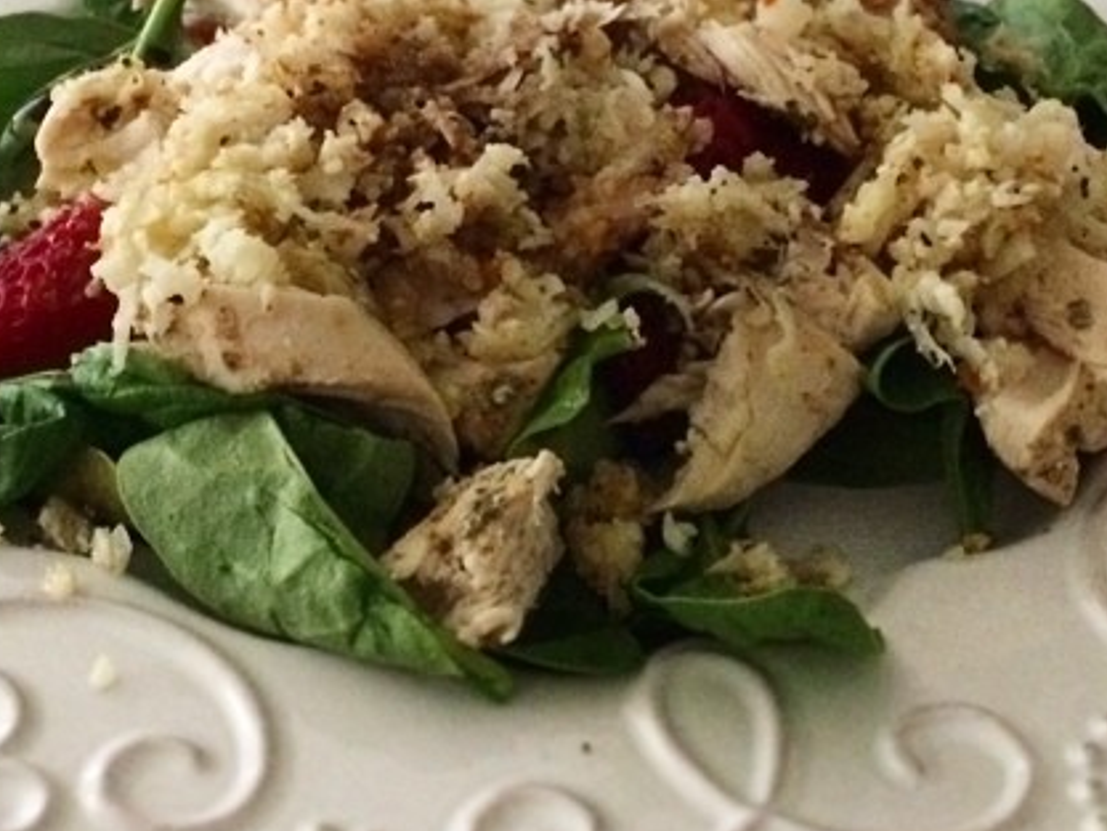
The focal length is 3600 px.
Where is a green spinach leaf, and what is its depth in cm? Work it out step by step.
Location: (280, 550)
Endpoints: (134, 447), (503, 696)
Apparent size = sqrt((503 - 134)^2 + (696 - 447)^2) = 445 px
True size: about 5.0 cm
Distance = focal length * true size / apparent size = 3600 * 5.0 / 445 = 40.4 cm
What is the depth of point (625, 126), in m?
0.451
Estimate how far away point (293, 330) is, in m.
0.415
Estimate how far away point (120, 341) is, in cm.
42.5
